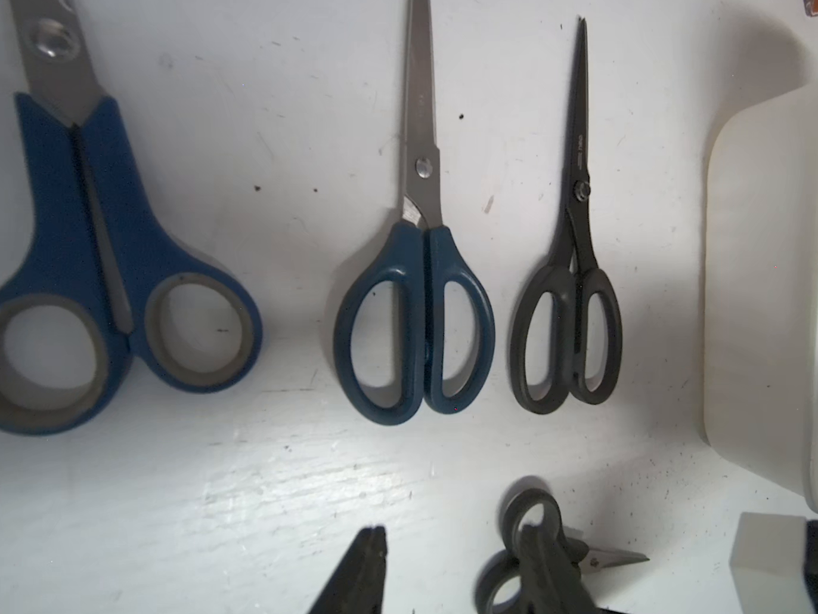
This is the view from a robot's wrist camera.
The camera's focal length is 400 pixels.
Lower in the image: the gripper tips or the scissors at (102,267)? In the image, the gripper tips appear lower than the scissors at (102,267).
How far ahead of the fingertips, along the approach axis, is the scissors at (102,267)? The scissors at (102,267) are 4.0 cm ahead.
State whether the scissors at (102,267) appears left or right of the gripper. Left, I think.
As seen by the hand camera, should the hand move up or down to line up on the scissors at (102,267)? Needs to go up.
